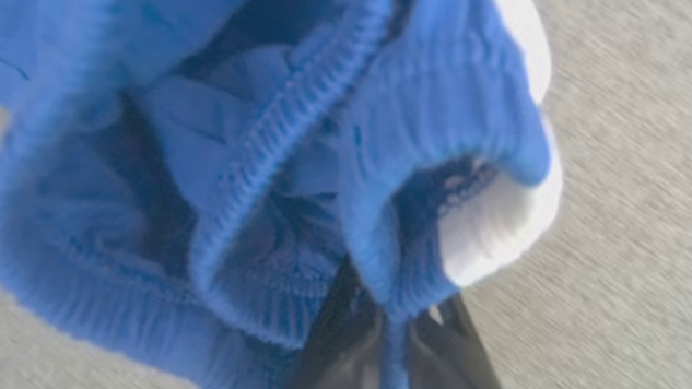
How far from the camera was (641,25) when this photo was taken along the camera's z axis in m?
0.151

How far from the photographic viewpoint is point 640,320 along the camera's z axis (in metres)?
0.147

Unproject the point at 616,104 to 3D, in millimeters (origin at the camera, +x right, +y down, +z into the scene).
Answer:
(77, -26, 151)

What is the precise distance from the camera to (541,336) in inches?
5.94

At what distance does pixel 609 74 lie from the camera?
0.151m

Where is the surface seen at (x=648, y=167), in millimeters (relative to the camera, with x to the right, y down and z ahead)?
(86, -8, 149)

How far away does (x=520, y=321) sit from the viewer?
0.152 meters

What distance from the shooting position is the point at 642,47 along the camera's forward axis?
0.151 m

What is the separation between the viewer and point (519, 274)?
0.498 feet

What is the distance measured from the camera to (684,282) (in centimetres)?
14.6

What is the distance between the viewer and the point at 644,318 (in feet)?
0.483
